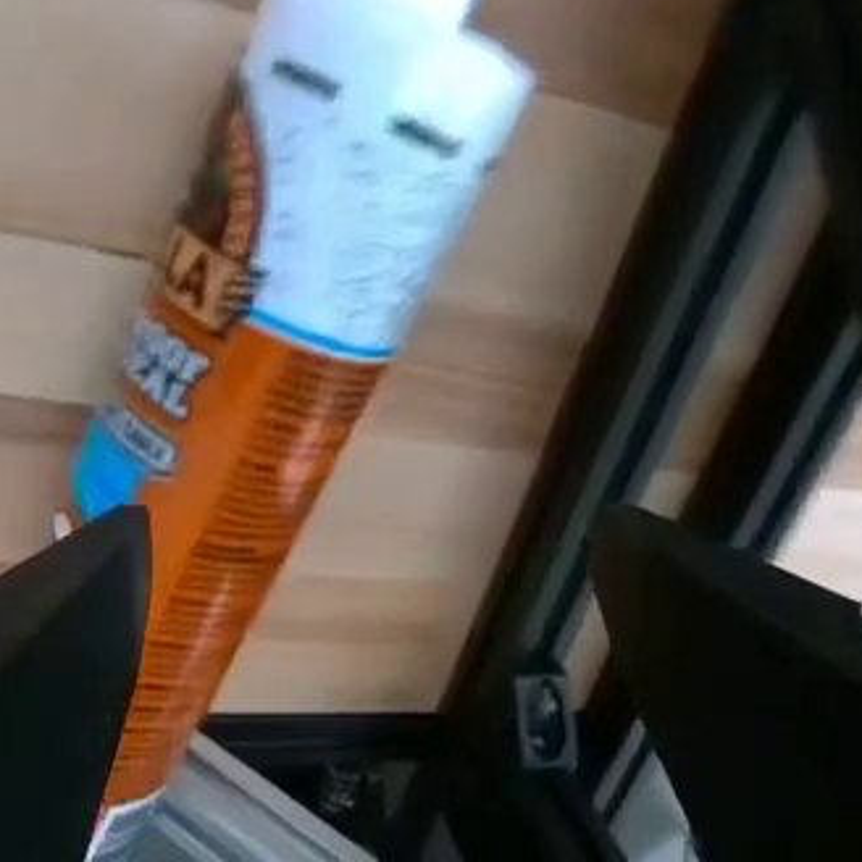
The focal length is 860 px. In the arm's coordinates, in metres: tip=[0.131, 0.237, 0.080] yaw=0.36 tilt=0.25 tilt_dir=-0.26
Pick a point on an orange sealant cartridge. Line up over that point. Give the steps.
Orange sealant cartridge: at (293, 366)
Going straight down, the gripper lands at: (317, 381)
Offset right in the picture ~ -0.004 m
Offset up in the picture ~ 0.003 m
Picture right, in the arm's axes = (cos(yaw), sin(yaw)) = (cos(0.36), sin(0.36)) = (0.936, 0.352)
Picture up, in the arm's axes = (-sin(yaw), cos(yaw)) = (-0.352, 0.936)
Move = offset right * picture right + offset up * picture up = -0.004 * (0.936, 0.352) + 0.003 * (-0.352, 0.936) = (-0.005, 0.001) m
Goal = tip + move = (0.131, 0.237) + (-0.005, 0.001) = (0.126, 0.238) m
Length of the move = sqrt((-0.005)**2 + 0.001**2) = 0.005 m
Already lined up (within 0.02 m)? 0.005 < 0.02, so yes
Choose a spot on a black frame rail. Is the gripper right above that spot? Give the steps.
Black frame rail: at (816, 369)
Going straight down, the gripper lands at: (317, 381)
Offset right in the picture ~ 0.136 m
Offset up in the picture ~ -0.030 m
Picture right, in the arm's axes = (cos(yaw), sin(yaw)) = (cos(0.36), sin(0.36)) = (0.936, 0.352)
Picture up, in the arm's axes = (-sin(yaw), cos(yaw)) = (-0.352, 0.936)
Move = offset right * picture right + offset up * picture up = 0.136 * (0.936, 0.352) + (-0.030) * (-0.352, 0.936) = (0.138, 0.020) m
Goal = tip + move = (0.131, 0.237) + (0.138, 0.020) = (0.269, 0.257) m
Length of the move = sqrt(0.138**2 + 0.020**2) = 0.139 m
Lined up (within 0.02 m)? 0.139 >= 0.02, so no
